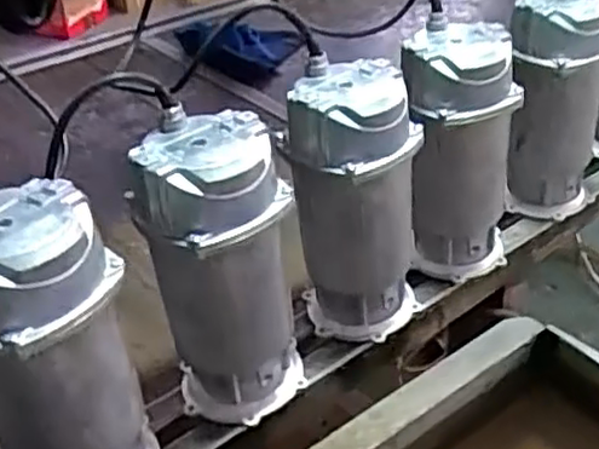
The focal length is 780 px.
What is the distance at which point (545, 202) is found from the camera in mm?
1076

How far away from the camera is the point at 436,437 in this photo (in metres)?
0.878

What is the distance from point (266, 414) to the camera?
0.818 m

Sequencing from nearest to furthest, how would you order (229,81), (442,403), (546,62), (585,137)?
(442,403)
(546,62)
(585,137)
(229,81)

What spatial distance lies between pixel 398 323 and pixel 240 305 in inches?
9.61

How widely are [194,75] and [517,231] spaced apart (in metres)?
0.806

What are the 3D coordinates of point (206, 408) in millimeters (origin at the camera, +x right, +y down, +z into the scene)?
(-96, 192, 838)

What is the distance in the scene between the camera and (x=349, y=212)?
0.791m

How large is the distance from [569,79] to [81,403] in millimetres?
653

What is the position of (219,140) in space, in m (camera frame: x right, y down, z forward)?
(-0.070, -0.074, 0.702)

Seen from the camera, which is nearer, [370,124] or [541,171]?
[370,124]

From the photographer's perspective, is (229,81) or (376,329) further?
(229,81)

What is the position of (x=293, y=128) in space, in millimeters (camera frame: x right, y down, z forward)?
(-5, -95, 782)

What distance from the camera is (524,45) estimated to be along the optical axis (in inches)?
35.91

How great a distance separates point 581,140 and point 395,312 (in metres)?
0.349

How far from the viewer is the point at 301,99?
0.760 metres

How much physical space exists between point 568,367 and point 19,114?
1.020 metres

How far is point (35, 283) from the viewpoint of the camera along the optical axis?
597 millimetres

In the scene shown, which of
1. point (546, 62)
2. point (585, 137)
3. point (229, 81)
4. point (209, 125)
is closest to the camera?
point (209, 125)

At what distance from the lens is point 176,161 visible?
0.683 metres

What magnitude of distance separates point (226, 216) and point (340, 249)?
0.606 ft

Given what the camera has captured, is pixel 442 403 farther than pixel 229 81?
No

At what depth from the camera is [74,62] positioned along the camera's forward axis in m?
1.673
